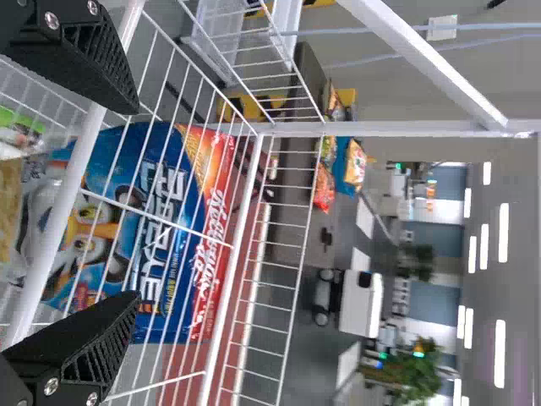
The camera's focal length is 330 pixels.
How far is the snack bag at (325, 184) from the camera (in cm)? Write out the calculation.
Real size ≈ 16.3 cm
Opposite edges: (322, 210), (327, 170)
Size in pixels = √((327 − 322)² + (210 − 170)²) = 40 px
Distance from the camera = focal length × real size ÷ size in pixels = 330 × 16.3 ÷ 40 = 134.5 cm
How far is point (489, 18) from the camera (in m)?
1.425
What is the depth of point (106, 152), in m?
0.402
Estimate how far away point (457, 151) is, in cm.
177.0
